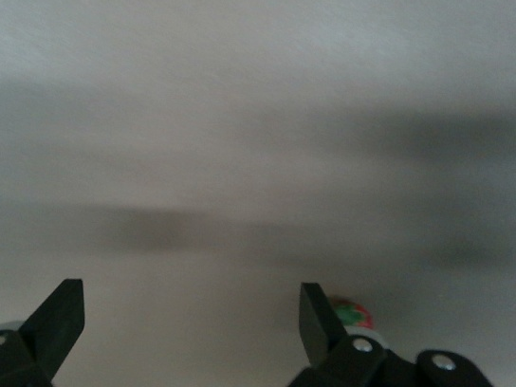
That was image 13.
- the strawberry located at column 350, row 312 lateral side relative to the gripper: right
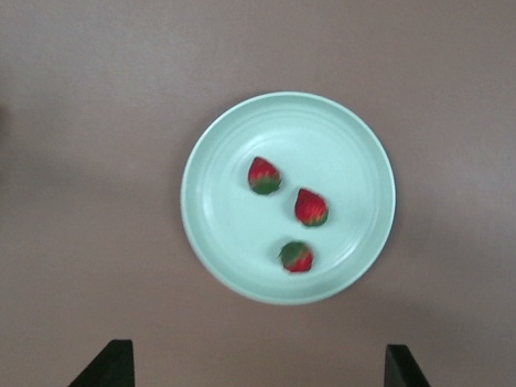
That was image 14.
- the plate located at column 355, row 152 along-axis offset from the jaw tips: 25 centimeters
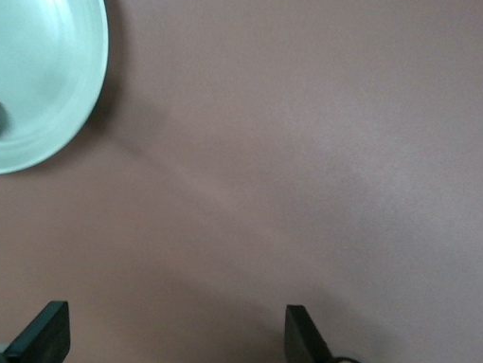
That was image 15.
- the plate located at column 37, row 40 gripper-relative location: left by 11 centimeters, up by 16 centimeters, forward by 11 centimeters
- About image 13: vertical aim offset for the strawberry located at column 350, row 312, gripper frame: down by 5 centimeters
